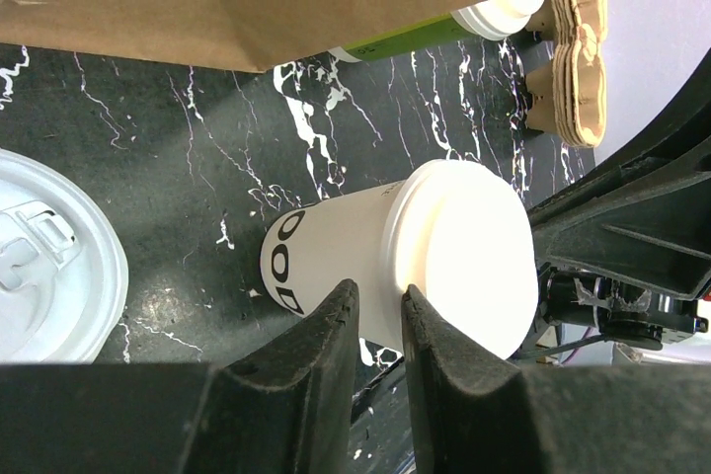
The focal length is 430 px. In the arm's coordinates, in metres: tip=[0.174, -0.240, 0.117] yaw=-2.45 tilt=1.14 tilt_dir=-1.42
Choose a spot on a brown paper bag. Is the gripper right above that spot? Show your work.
Brown paper bag: pixel (240, 35)
Going straight down, the gripper lands at: (376, 291)
Gap right in the picture ~ -0.012 m
Gap up in the picture ~ 0.111 m
Picture right, in the arm's axes = (cos(yaw), sin(yaw)) = (cos(-2.45), sin(-2.45)) = (-0.770, -0.638)
Picture up, in the arm's axes = (-sin(yaw), cos(yaw)) = (0.638, -0.770)
Move = gap right * picture right + gap up * picture up = -0.012 * (-0.770, -0.638) + 0.111 * (0.638, -0.770) = (0.080, -0.078) m
Goal = tip + move = (0.174, -0.240) + (0.080, -0.078) = (0.254, -0.318) m
Length of the move = sqrt(0.080**2 + (-0.078)**2) = 0.112 m
Lined up (within 0.02 m)? 0.112 >= 0.02, so no
